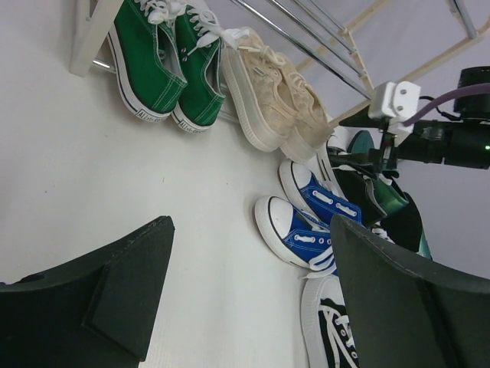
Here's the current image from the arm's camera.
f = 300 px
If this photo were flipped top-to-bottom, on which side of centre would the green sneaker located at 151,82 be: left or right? Left
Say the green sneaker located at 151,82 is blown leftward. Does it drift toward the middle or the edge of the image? The edge
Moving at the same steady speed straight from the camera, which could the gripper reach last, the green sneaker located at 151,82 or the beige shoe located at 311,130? The beige shoe
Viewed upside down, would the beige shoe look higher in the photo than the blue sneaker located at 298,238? No
